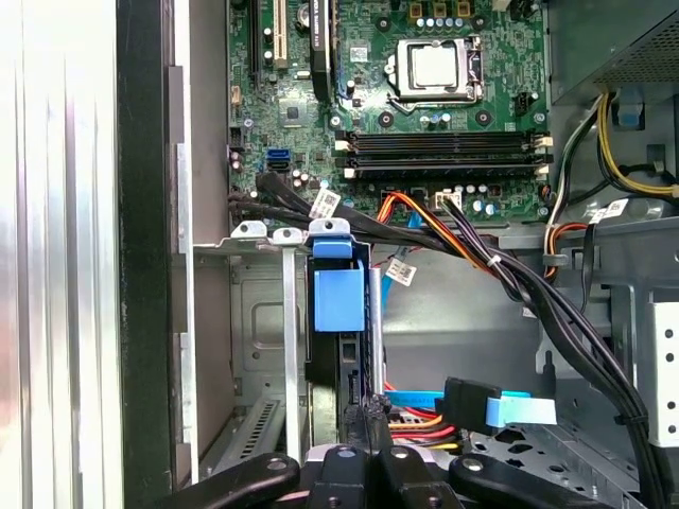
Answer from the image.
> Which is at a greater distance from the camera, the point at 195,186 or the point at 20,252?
the point at 20,252
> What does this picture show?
It shows the inside of an open computer case, with a green circuit board, bundles of cables and blue plastic parts, and a black gripper at the bottom edge.
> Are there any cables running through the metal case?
Yes, there are several.
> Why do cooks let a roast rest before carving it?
Resting helps the meat keep its juices when it is cut.
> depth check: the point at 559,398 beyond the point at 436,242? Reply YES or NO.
YES
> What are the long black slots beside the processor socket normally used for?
They are normally used to hold memory modules.
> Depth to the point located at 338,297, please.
17.9 cm
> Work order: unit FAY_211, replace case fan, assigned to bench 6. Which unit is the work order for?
The work order is for unit FAY_211.
